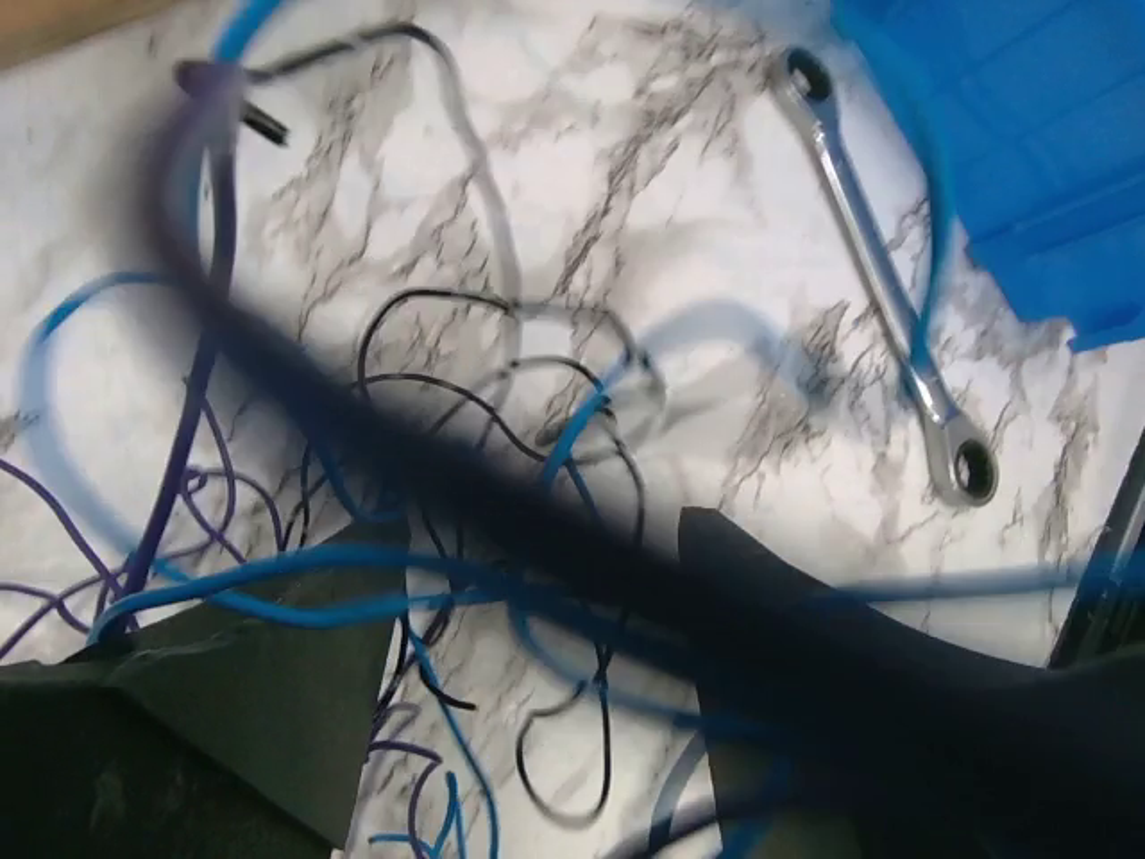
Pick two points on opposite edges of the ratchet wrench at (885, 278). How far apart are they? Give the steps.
True size ≈ 23.0 cm
Edge pixels: (793, 48), (977, 505)
Size in pixels = √((977 - 793)² + (505 - 48)²) = 493 px
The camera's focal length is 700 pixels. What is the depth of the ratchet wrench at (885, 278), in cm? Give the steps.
Distance from the camera = focal length × true size / size in pixels = 700 × 23.0 / 493 = 32.7 cm
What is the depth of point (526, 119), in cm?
26.3
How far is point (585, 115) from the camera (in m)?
0.275
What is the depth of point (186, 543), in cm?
19.5
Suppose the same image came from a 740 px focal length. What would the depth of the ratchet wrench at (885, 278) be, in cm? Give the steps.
Distance from the camera = focal length × true size / size in pixels = 740 × 23.0 / 493 = 34.5 cm
